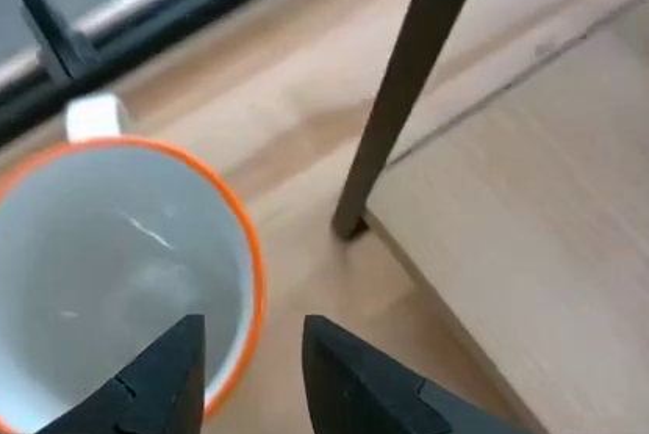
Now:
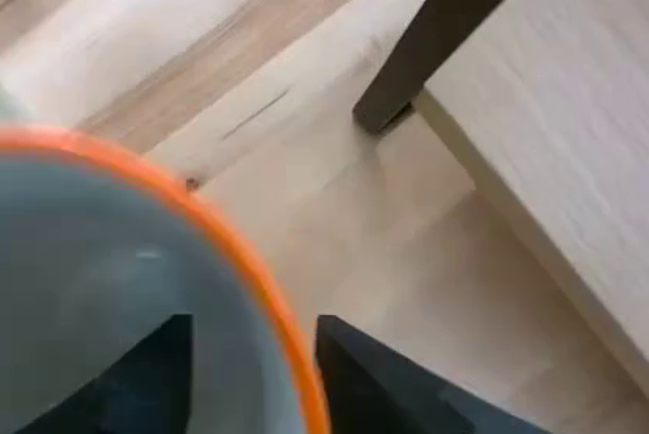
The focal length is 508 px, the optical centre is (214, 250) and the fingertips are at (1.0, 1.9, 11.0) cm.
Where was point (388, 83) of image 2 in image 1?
[347, 200]
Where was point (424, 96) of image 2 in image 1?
[367, 211]
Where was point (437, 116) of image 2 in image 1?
[376, 226]
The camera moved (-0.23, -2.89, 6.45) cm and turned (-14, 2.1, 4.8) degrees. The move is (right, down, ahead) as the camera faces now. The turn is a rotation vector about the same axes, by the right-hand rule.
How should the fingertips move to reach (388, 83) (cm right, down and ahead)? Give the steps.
Same point in image 1: (347, 200)
Lens distortion: small
Without the rotation = (347, 200) rotated by (14, -2.1, -4.8) degrees = (324, 59)
Parallax in x = 324 − 388 = -64 px
Pixels from centre = 324 − 214 = 110 px
Depth = (focal length × move right − pixels from centre × move ahead) ÷ parallax = (508 × (-0.23) − 110 × 6.45) ÷ (-64) = (-116.84 − 709.5) ÷ (-64) = -826.34 ÷ (-64) = 12.9 cm
Right of the camera = (x − centre x) × depth ÷ focal length = (388 − 214) × 12.9 ÷ 508 = 4.4 cm
Down from the camera = (y − centre y) × depth ÷ focal length = (83 − 250) × 12.9 ÷ 508 = -4.2 cm
From the fingertips = (right, down, depth) − fingertips = (4.4, -4.2, 12.9) − (1.0, 1.9, 11.0) = (3.4, -6.1, 1.9) cm
Between the fingers? no
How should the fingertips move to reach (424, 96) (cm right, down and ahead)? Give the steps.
Same point in image 1: (367, 211)
Lens distortion: small
Without the rotation = (367, 211) rotated by (14, -2.1, -4.8) degrees = (345, 70)
Parallax in x = 345 − 424 = -79 px
Pixels from centre = 345 − 214 = 131 px
Depth = (focal length × move right − pixels from centre × move ahead) ÷ parallax = (508 × (-0.23) − 131 × 6.45) ÷ (-79) = (-116.84 − 844.95) ÷ (-79) = -961.79 ÷ (-79) = 12.2 cm
Right of the camera = (x − centre x) × depth ÷ focal length = (424 − 214) × 12.2 ÷ 508 = 5.0 cm
Down from the camera = (y − centre y) × depth ÷ focal length = (96 − 250) × 12.2 ÷ 508 = -3.7 cm
From the fingertips = (right, down, depth) − fingertips = (5.0, -3.7, 12.2) − (1.0, 1.9, 11.0) = (4.0, -5.6, 1.2) cm
Between the fingers? no
